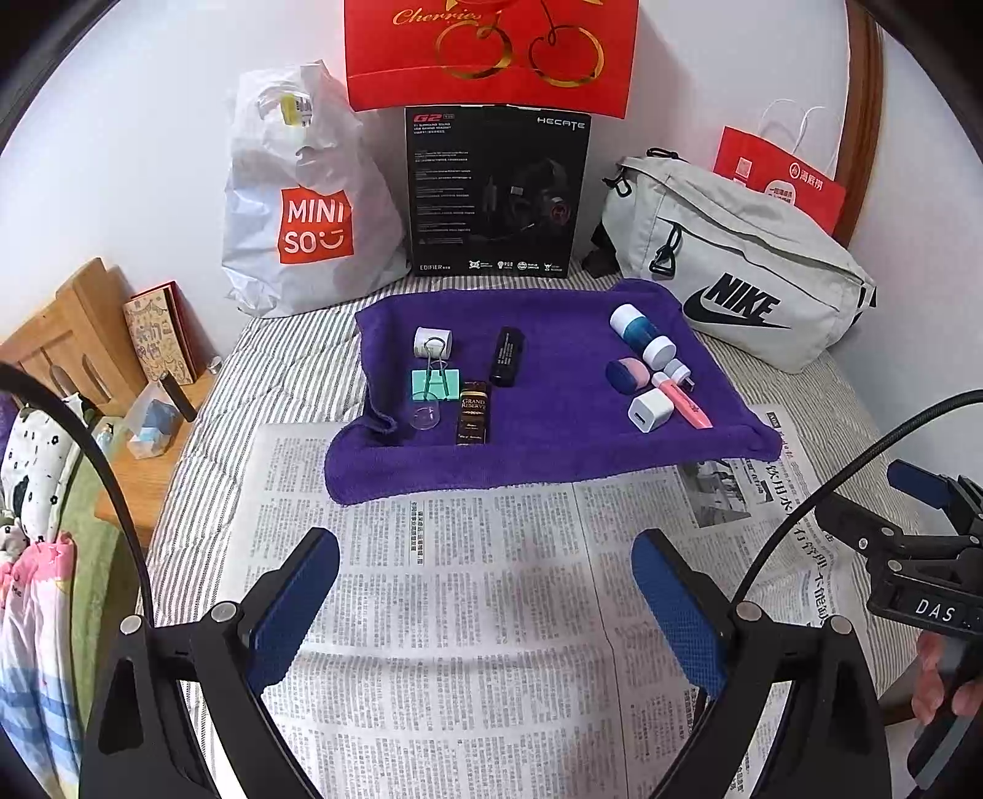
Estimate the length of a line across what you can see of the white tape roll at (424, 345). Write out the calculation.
Real size ≈ 3.6 cm
Edges: (414, 342), (452, 345)
Size in pixels = √((452 − 414)² + (345 − 342)²) = 38 px
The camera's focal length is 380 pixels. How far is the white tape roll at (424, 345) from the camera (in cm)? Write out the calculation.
Depth = focal length × real size / size in pixels = 380 × 3.6 / 38 = 36.0 cm
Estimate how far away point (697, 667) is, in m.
0.06
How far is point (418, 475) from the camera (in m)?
0.26
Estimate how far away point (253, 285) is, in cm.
37.7
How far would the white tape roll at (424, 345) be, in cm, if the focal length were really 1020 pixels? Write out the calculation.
Depth = focal length × real size / size in pixels = 1020 × 3.6 / 38 = 96.6 cm
